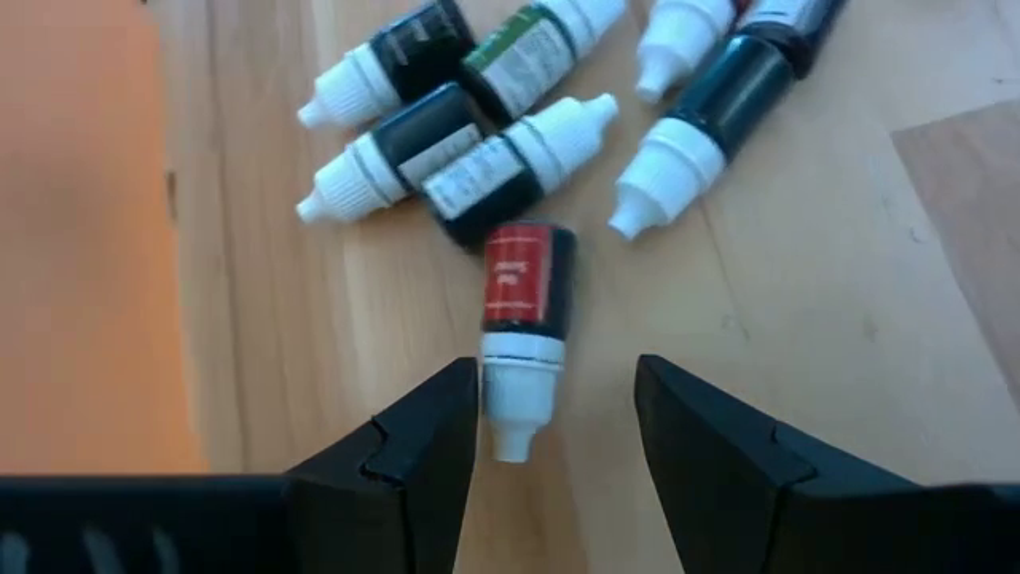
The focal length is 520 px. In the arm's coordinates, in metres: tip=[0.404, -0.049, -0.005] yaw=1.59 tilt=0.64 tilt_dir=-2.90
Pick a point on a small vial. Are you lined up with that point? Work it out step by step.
Small vial: at (518, 166)
Spot straight below the gripper: (561, 382)
Gap right in the image ≈ -0.006 m
Gap up in the image ≈ 0.042 m
Image right, in the arm's axes = (cos(yaw), sin(yaw)) = (cos(1.59), sin(1.59)) = (-0.019, 1.000)
Image up, in the arm's axes = (-sin(yaw), cos(yaw)) = (-1.000, -0.019)
Move = gap right * image right + gap up * image up = -0.006 * (-0.019, 1.000) + 0.042 * (-1.000, -0.019) = (-0.042, -0.007) m
Goal = tip + move = (0.404, -0.049) + (-0.042, -0.007) = (0.362, -0.056) m
Length of the move = sqrt((-0.042)^2 + (-0.007)^2) = 0.043 m
Lined up (within 0.02 m)? 0.043 >= 0.02, so no
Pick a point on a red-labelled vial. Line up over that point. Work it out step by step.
Red-labelled vial: at (529, 247)
Spot straight below the gripper: (561, 382)
Gap right in the image ≈ -0.005 m
Gap up in the image ≈ 0.025 m
Image right, in the arm's axes = (cos(yaw), sin(yaw)) = (cos(1.59), sin(1.59)) = (-0.019, 1.000)
Image up, in the arm's axes = (-sin(yaw), cos(yaw)) = (-1.000, -0.019)
Move = gap right * image right + gap up * image up = -0.005 * (-0.019, 1.000) + 0.025 * (-1.000, -0.019) = (-0.025, -0.005) m
Goal = tip + move = (0.404, -0.049) + (-0.025, -0.005) = (0.379, -0.054) m
Length of the move = sqrt((-0.025)^2 + (-0.005)^2) = 0.025 m
Lined up before the move (within 0.02 m)? 0.025 >= 0.02, so no
